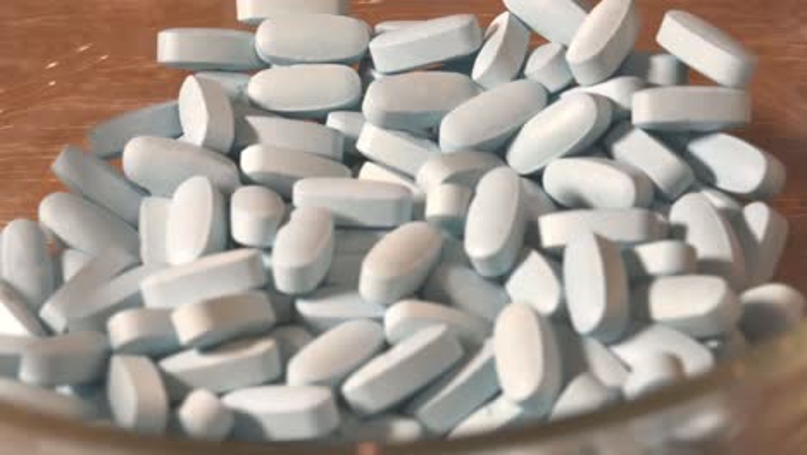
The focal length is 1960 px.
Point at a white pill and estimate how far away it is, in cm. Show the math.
Location: (600, 226)
Endpoints: (538, 228), (666, 224)
Apparent size = sqrt((666 - 538)^2 + (228 - 224)^2) = 128 px
True size: about 1.9 cm
Distance from the camera = focal length * true size / apparent size = 1960 * 1.9 / 128 = 29.1 cm
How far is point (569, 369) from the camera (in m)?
0.278
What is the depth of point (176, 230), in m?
0.300
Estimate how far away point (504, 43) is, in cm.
32.5
